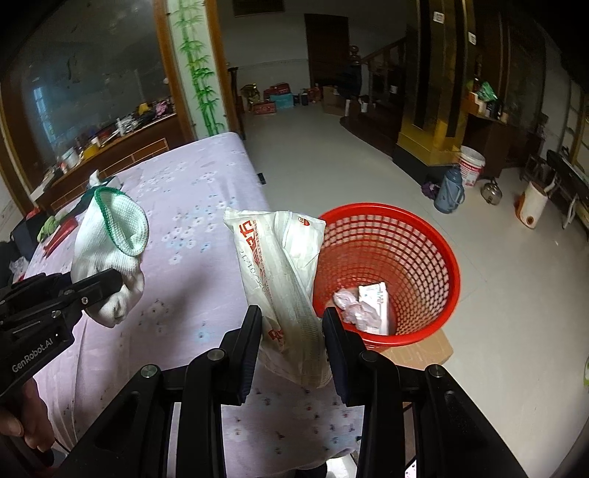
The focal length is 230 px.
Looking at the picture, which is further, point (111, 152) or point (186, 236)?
point (111, 152)

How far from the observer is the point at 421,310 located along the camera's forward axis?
11.11 inches

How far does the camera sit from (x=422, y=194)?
5.249 feet

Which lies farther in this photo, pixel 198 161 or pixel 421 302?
pixel 198 161

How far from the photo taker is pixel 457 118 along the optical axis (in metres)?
1.220

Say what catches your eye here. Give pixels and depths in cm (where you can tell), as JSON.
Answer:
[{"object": "thermos", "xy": [447, 191], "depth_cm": 130.2}, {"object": "glove", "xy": [110, 243], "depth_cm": 12.8}, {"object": "white pack", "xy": [368, 305], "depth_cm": 36.1}, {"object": "red mesh basket", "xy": [423, 235]}]

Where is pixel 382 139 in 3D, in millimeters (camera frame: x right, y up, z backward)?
(1026, 1280, -2143)

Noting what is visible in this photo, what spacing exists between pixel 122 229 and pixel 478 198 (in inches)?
94.69

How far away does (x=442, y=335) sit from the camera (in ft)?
1.115

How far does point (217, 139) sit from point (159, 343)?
0.672m

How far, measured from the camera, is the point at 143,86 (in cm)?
230.8

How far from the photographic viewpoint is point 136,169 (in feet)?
2.108

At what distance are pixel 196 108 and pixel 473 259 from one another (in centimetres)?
195.6

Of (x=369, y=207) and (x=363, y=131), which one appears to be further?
(x=363, y=131)

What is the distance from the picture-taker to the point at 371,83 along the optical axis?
7.493 ft

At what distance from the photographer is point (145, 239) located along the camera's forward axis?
139 mm

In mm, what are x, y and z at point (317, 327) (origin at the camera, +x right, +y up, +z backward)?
(13, -37, -107)

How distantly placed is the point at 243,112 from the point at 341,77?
6.728ft
